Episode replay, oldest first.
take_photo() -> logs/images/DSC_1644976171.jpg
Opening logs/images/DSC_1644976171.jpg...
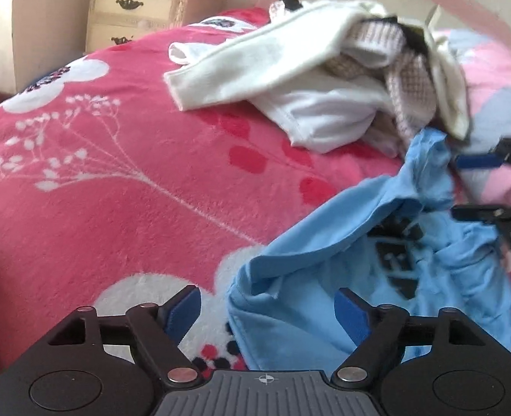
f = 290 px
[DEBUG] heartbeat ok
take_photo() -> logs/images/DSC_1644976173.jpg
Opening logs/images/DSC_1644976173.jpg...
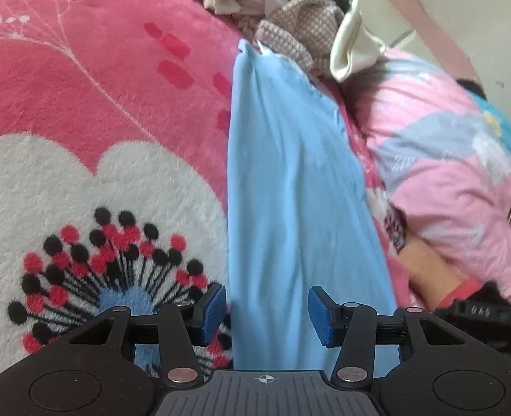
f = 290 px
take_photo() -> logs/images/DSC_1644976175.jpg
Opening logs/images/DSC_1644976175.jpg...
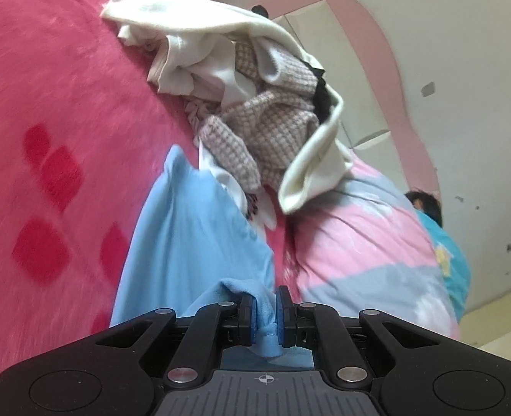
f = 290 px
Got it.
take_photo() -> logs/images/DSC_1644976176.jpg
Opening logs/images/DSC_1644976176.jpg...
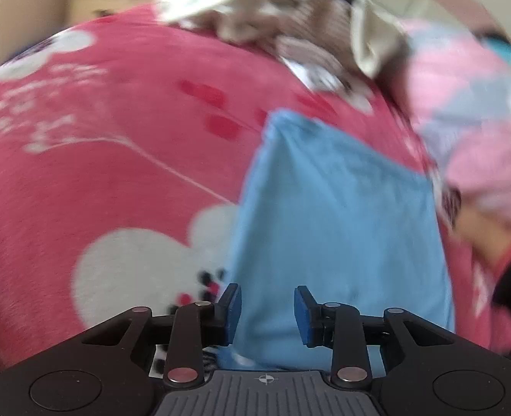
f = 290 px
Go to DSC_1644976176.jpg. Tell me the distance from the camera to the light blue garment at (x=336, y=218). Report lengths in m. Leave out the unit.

0.285

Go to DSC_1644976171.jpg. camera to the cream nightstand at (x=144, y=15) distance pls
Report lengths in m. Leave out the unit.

0.923

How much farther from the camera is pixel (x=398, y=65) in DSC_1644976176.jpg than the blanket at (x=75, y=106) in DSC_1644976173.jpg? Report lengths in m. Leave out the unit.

0.446

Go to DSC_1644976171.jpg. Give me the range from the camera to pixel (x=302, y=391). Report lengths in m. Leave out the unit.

0.054

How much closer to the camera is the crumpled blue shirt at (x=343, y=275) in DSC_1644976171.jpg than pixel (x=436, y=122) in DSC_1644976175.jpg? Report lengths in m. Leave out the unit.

0.915

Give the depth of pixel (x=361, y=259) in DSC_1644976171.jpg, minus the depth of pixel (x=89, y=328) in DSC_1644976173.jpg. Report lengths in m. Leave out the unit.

0.167

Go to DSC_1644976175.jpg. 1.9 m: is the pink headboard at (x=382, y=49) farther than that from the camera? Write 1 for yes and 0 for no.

0

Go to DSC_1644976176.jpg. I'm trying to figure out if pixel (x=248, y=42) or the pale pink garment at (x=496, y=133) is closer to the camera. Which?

pale pink garment at (x=496, y=133)

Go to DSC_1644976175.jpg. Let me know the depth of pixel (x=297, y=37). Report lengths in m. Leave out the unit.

1.012

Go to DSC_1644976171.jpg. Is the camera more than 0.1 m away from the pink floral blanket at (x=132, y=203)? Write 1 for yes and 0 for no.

1

